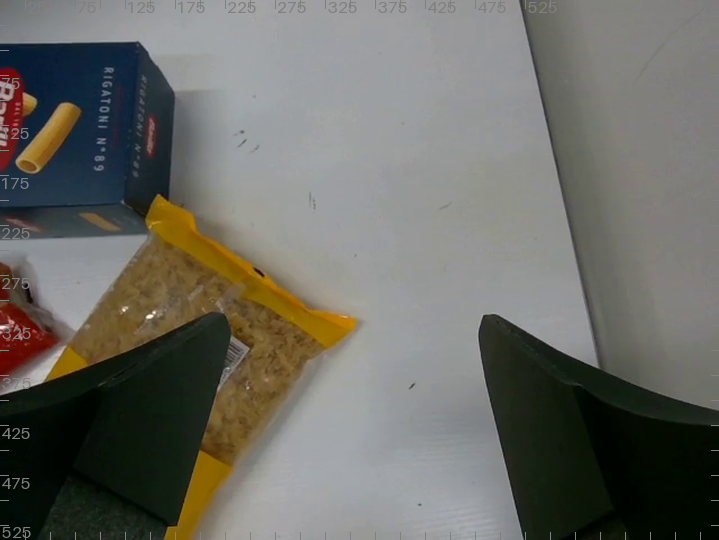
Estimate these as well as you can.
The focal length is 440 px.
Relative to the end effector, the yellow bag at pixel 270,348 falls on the left.
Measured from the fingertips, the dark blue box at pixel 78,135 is 29.6 centimeters away.
